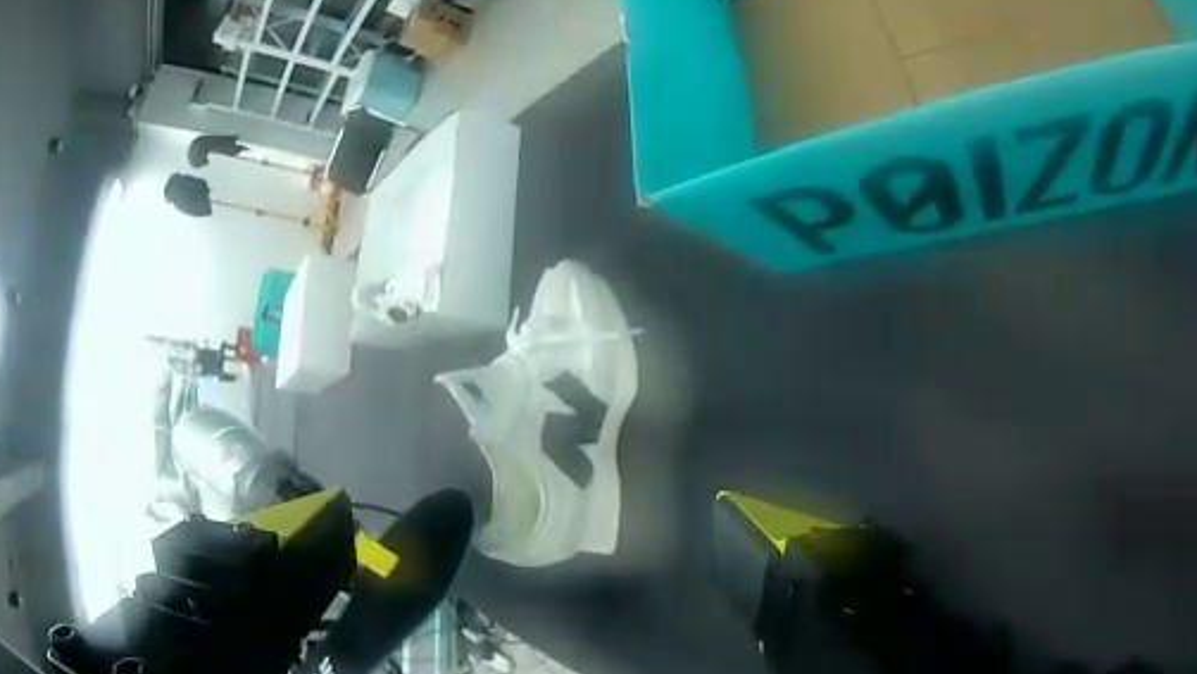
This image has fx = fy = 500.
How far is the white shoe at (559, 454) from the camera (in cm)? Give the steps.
Physical size ~ 21.8 cm
Edge pixels: (526, 317), (582, 548)
Size in the image = sqrt((582 - 526)**2 + (548 - 317)**2) = 238 px
Depth = focal length * physical size / size in the image = 500 * 21.8 / 238 = 45.8 cm
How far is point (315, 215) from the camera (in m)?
4.47
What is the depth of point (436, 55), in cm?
306.8
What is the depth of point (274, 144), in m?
4.25
